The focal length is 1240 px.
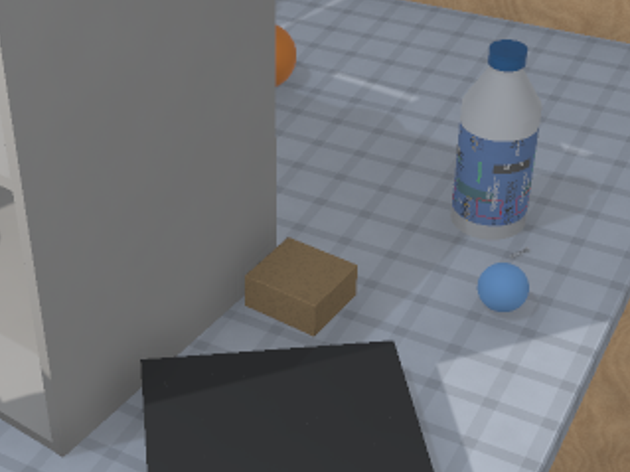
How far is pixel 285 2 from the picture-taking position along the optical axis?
4.817 ft

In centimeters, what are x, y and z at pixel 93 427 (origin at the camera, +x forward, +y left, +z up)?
(91.3, 16.4, -14.4)

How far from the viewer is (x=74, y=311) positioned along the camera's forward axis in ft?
2.750

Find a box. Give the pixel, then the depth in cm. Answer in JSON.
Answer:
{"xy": [285, 453], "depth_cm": 85.9}

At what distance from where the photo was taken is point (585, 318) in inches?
40.51

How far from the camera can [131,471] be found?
0.884 metres

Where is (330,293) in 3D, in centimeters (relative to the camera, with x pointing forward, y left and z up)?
(100.0, -1.2, -4.6)

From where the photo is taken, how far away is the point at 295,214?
113.5 cm

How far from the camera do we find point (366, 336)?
39.58 inches

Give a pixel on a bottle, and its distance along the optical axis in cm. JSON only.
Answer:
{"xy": [496, 147], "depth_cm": 105.1}

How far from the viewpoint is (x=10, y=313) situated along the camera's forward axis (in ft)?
3.291

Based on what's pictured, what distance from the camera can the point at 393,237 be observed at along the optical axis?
110.9 cm
